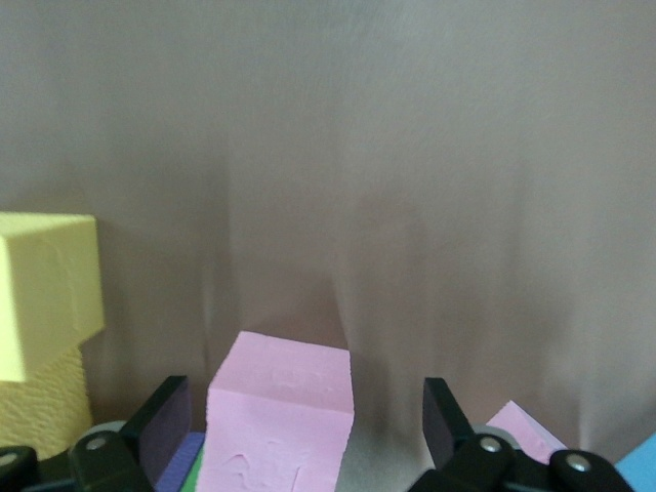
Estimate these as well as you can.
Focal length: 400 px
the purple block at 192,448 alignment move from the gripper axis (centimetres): 6.9 to the left / 5.6 down
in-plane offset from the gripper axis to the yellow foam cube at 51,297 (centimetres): 11.7 to the left / 3.9 up
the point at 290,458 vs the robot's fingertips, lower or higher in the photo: lower
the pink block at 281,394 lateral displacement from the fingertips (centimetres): 1.0 to the left
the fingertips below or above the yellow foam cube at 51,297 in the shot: below
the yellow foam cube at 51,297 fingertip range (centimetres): 12.4
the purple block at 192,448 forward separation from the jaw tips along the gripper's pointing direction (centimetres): 5.6
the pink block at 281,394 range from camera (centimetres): 15.9
